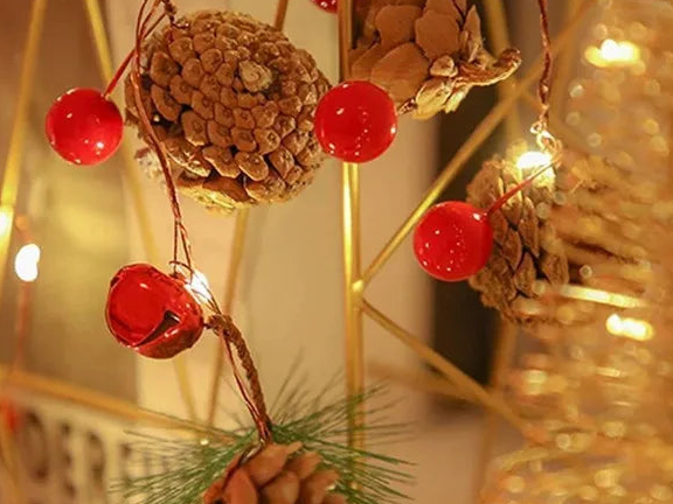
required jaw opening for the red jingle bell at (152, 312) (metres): 0.023
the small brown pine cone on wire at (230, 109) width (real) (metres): 0.047
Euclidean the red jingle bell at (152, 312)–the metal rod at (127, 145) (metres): 0.123
